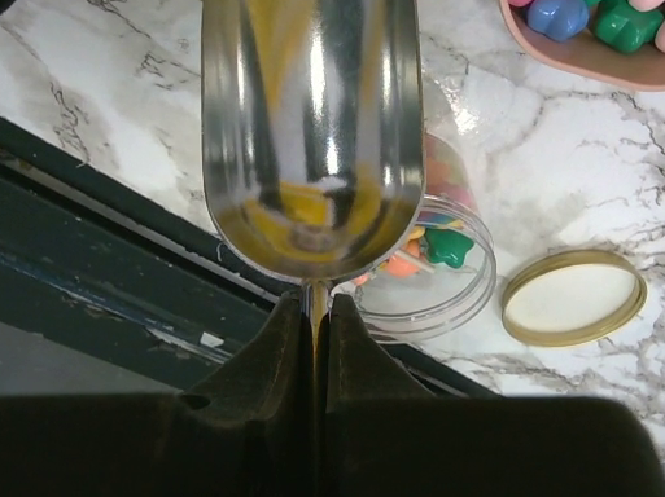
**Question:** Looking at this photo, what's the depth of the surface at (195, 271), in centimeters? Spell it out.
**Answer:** thirty-one centimetres

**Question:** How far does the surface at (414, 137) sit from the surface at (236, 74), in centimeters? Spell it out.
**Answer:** five centimetres

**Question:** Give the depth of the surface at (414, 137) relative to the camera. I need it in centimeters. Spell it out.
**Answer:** thirteen centimetres

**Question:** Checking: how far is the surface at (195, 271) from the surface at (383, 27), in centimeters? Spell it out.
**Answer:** twenty-two centimetres

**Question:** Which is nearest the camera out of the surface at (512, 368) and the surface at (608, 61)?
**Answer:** the surface at (608, 61)

